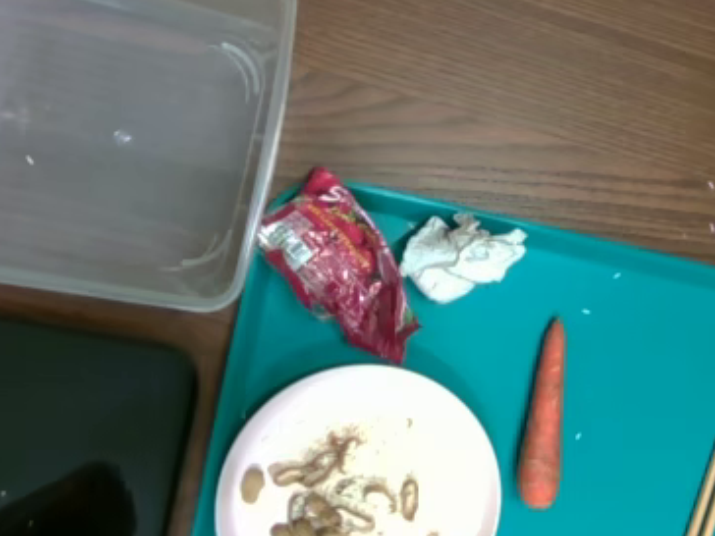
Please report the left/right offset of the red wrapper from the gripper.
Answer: 7.2 cm left, approximately.
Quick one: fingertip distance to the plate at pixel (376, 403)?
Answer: About 34.0 cm from the plate.
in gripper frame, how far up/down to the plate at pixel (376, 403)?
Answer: Move 19.6 cm down.
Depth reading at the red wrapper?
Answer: 40.6 cm or so.
